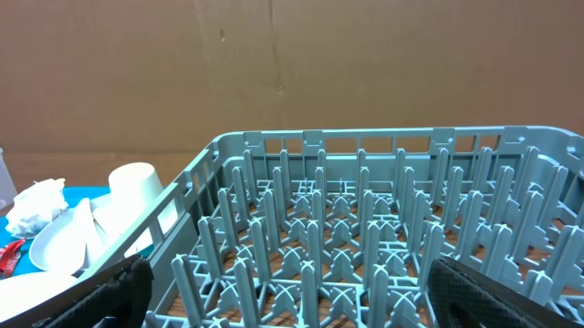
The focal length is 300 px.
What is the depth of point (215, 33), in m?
0.57
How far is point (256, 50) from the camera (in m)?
0.57
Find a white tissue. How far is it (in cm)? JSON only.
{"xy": [39, 203], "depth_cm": 41.1}
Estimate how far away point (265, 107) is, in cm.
61.9
